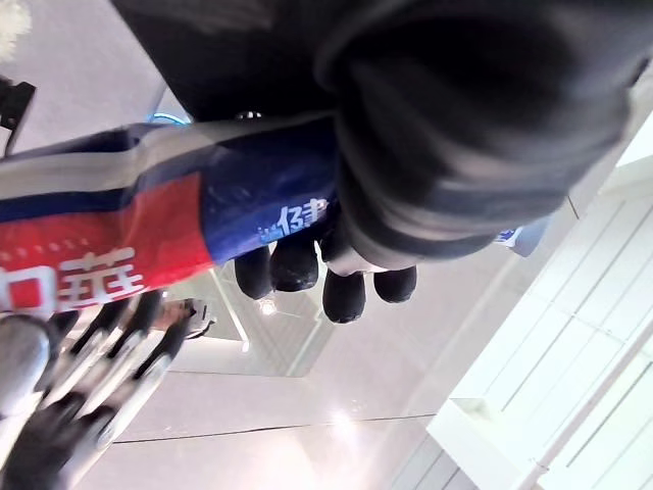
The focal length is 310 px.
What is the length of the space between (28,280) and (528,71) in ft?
0.349

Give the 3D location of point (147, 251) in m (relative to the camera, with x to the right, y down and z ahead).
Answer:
(-0.045, -0.001, 0.075)

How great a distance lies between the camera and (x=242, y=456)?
89.6 cm

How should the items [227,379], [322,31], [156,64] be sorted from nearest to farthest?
[322,31] → [156,64] → [227,379]

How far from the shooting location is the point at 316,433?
1.045 m

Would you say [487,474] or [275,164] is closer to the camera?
[275,164]

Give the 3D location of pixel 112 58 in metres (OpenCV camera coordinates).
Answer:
(-0.290, -0.258, 0.403)

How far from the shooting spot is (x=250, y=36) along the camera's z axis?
6.1 cm

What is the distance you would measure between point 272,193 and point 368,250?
0.028 meters

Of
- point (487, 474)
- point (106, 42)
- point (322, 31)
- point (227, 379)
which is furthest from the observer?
point (487, 474)

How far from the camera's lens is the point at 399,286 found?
0.457 ft

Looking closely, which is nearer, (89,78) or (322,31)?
(322,31)

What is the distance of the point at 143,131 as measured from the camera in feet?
0.269

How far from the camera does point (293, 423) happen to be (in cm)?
96.2

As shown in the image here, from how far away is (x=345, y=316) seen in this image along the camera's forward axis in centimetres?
13.5

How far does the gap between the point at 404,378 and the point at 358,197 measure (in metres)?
1.256

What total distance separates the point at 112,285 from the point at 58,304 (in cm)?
1.8

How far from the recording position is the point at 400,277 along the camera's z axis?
136mm

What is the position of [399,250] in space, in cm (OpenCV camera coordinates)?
(1.6, -0.1, 7.6)

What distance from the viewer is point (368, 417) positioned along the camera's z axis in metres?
1.180

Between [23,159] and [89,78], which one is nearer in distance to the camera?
[23,159]

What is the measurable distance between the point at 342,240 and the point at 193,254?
3.9 cm

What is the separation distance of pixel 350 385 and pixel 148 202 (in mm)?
1063
